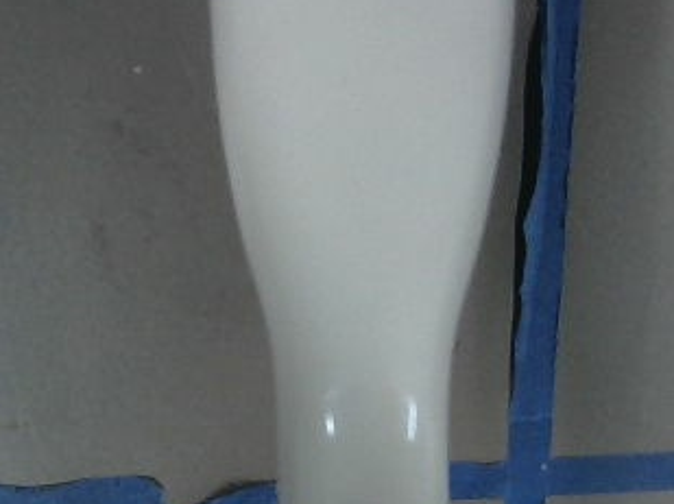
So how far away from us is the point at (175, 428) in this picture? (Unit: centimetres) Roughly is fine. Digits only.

22

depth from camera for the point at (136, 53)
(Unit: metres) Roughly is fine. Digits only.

0.20

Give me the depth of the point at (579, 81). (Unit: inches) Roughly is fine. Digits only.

8

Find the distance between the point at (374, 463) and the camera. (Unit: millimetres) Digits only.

130

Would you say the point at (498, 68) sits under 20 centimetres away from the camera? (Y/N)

Y.

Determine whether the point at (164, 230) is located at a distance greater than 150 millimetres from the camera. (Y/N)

Y.

